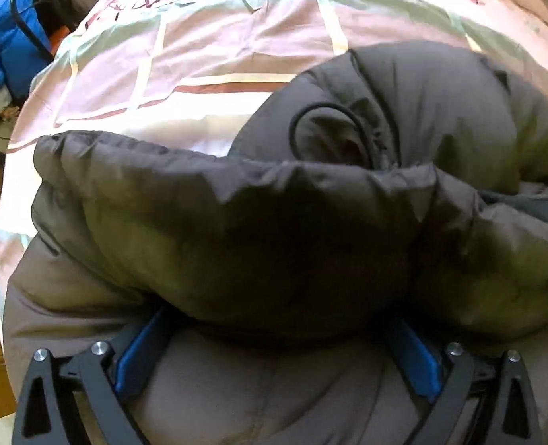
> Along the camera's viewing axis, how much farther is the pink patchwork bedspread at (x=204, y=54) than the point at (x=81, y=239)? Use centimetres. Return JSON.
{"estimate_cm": 13.5}
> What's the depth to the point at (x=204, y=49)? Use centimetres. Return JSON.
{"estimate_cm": 21.7}
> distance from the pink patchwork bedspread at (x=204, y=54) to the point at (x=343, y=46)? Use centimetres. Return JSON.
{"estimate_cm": 15.0}
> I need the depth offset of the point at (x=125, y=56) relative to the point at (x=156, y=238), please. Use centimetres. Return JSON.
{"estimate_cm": 16.3}
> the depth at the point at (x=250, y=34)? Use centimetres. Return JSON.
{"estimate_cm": 21.4}
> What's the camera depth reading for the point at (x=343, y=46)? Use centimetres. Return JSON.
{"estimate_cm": 20.5}
